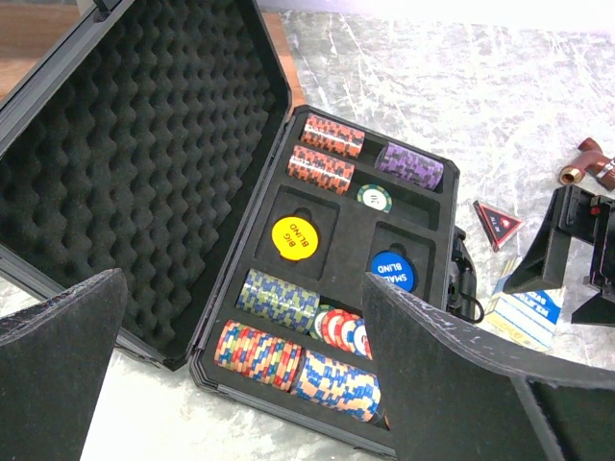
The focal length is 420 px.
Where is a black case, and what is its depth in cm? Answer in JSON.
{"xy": [116, 172], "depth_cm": 29.4}
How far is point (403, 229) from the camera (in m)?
0.432
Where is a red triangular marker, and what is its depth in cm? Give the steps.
Location: (501, 225)
Edge pixels: (473, 203), (509, 237)
Span in pixels = √((509 − 473)² + (237 − 203)²) = 50 px
Actual span ≈ 5.9 cm
Distance = focal length × actual span / span in pixels = 420 × 5.9 / 50 = 49.6 cm
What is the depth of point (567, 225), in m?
0.386
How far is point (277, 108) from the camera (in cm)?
47.7
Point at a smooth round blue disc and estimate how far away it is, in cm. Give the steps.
Location: (390, 266)
Edge pixels: (374, 257), (414, 279)
Span in pixels = √((414 − 374)² + (279 − 257)²) = 46 px
Actual span ≈ 4.8 cm
Distance = focal length × actual span / span in pixels = 420 × 4.8 / 46 = 43.8 cm
